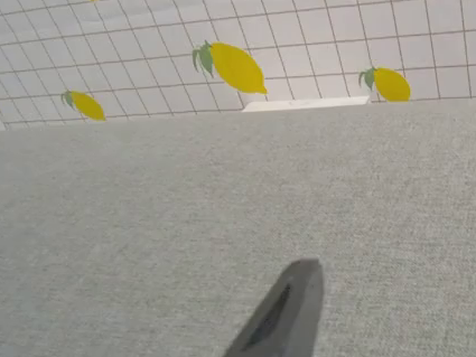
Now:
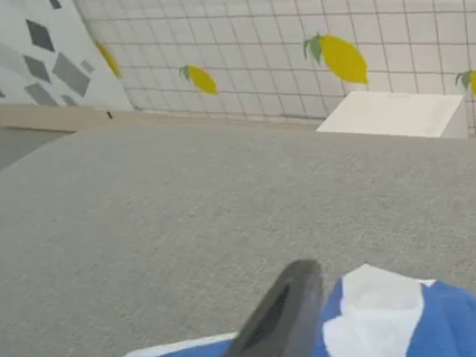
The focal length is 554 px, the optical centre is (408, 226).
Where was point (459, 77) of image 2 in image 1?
[362, 77]
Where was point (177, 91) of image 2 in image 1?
[62, 120]
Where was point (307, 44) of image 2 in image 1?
[196, 54]
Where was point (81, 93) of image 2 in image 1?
out of view
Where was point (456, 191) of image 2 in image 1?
[309, 150]
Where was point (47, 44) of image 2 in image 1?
out of view
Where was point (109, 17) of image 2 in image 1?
out of view
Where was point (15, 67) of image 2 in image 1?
out of view
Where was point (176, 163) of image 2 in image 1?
out of view
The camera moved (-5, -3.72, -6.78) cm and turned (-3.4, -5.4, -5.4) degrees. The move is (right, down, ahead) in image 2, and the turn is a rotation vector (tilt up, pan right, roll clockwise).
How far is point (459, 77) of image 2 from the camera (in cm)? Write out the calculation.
Same point in image 1: (362, 77)
Lens distortion: small
With the camera's turn undone = (362, 77) rotated by (3.4, 5.4, 5.4) degrees = (430, 40)
Parallax in y = 40 - 77 = -37 px
Pixels from centre = 40 - 226 = -186 px
Depth = (focal length * move down - pixels from centre * move ahead) / parallax = (554 * (-3.72) - (-186) * (-6.78)) / (-37) = (-2060.88 - 1261.08) / (-37) = -3321.96 / (-37) = 89.8 cm
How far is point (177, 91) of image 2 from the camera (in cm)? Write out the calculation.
Same point in image 1: (62, 120)
Lens distortion: too large to triangulate
Depth: about 114.3 cm
